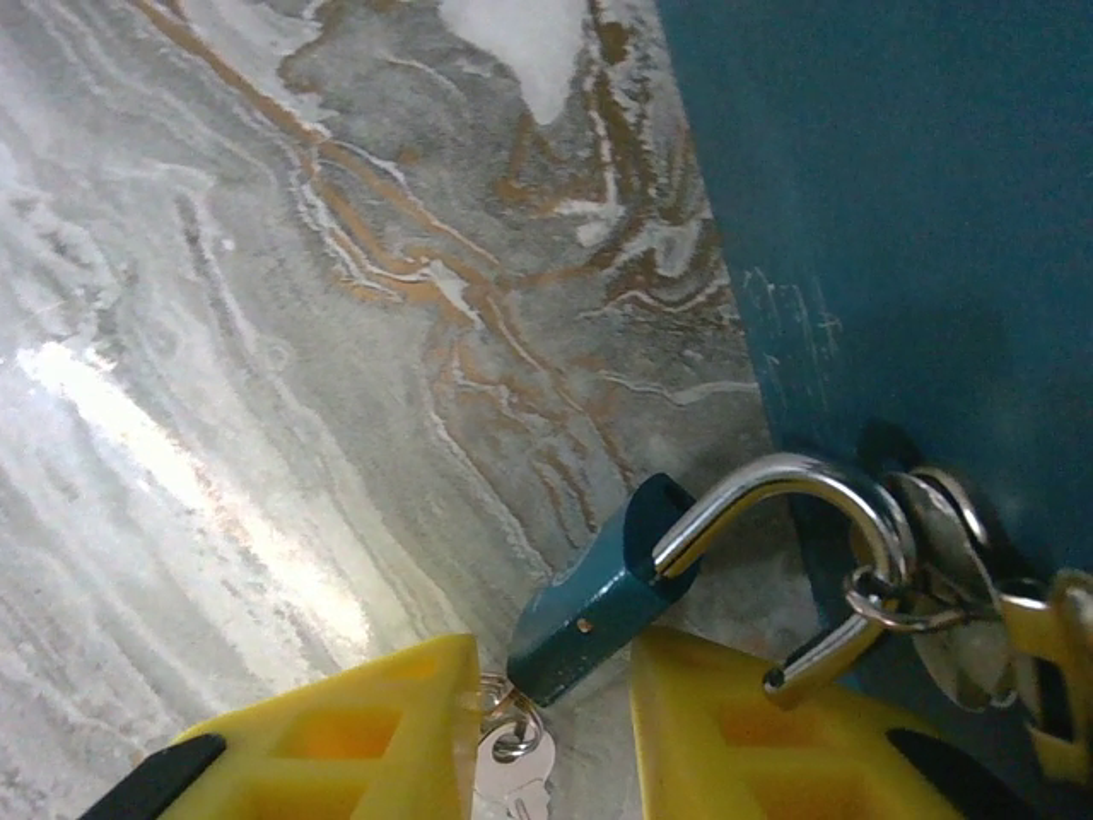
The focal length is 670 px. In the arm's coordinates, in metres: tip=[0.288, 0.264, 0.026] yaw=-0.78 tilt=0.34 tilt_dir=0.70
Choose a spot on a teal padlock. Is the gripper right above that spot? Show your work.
Teal padlock: pixel (590, 605)
Where the gripper would land: (556, 663)
Offset right in the picture ≈ 0.004 m
Offset up in the picture ≈ 0.013 m
Picture right, in the arm's axes = (cos(yaw), sin(yaw)) = (cos(-0.78), sin(-0.78)) = (0.711, -0.703)
Picture up, in the arm's axes = (-sin(yaw), cos(yaw)) = (0.703, 0.711)
Move = offset right × picture right + offset up × picture up = 0.004 × (0.711, -0.703) + 0.013 × (0.703, 0.711) = (0.012, 0.006) m
New position = tip + move = (0.288, 0.264) + (0.012, 0.006) = (0.300, 0.270) m
Distance to move = √(0.012² + 0.006²) = 0.013 m
Lined up (within 0.02 m)? 0.013 < 0.02, so yes
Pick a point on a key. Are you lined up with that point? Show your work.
Key: pixel (514, 778)
Where the gripper would land: (556, 663)
Offset right in the picture ≈ -0.007 m
Offset up in the picture ≈ -0.025 m
Picture right, in the arm's axes = (cos(yaw), sin(yaw)) = (cos(-0.78), sin(-0.78)) = (0.711, -0.703)
Picture up, in the arm's axes = (-sin(yaw), cos(yaw)) = (0.703, 0.711)
Move = offset right × picture right + offset up × picture up = -0.007 × (0.711, -0.703) + (-0.025) × (0.703, 0.711) = (-0.023, -0.013) m
New position = tip + move = (0.288, 0.264) + (-0.023, -0.013) = (0.265, 0.251) m
Distance to move = √((-0.023)² + (-0.013)²) = 0.026 m
Lined up (within 0.02 m)? 0.026 ≥ 0.02, so no
